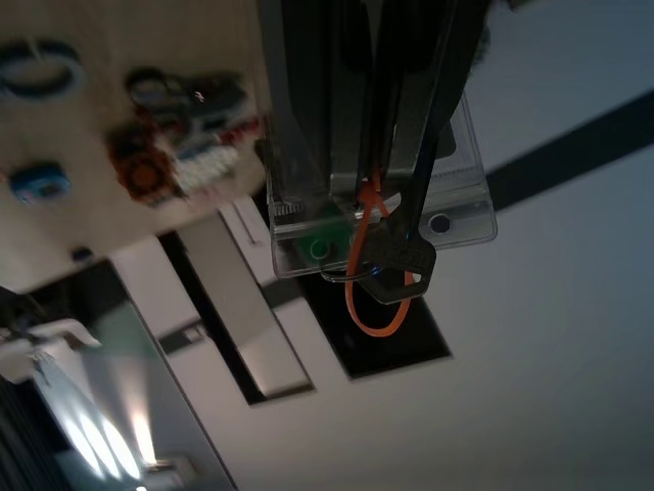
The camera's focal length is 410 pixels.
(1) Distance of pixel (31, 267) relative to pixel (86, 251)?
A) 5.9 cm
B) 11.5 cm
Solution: B
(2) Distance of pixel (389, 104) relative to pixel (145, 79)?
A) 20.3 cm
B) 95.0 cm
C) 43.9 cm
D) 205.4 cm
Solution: C
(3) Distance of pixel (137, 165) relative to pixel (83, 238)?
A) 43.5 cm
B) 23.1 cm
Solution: A
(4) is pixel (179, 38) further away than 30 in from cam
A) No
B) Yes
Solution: A
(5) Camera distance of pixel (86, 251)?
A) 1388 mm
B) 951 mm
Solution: B
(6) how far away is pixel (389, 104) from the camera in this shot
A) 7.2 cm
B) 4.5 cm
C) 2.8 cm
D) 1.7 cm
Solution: A
